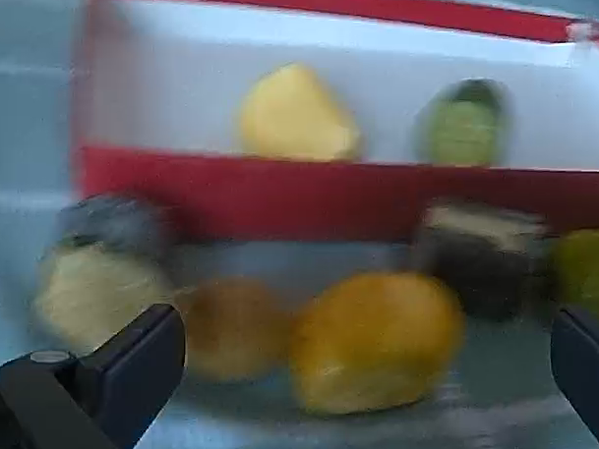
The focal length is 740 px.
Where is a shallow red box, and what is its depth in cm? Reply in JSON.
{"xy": [278, 180], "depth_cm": 23.1}
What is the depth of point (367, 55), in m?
0.42
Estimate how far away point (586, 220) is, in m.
0.28
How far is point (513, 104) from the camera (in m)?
0.40
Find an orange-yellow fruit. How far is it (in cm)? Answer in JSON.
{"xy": [377, 342], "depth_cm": 18.2}
